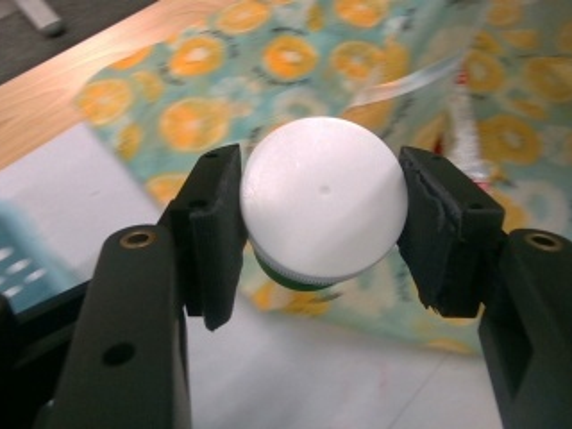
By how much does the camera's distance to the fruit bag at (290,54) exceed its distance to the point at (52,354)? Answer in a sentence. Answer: The gap is 10.4 inches.
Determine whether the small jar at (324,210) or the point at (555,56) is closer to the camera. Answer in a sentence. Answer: That's the small jar at (324,210).
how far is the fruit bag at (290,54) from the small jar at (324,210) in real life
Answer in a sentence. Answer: It's about 10.6 inches.
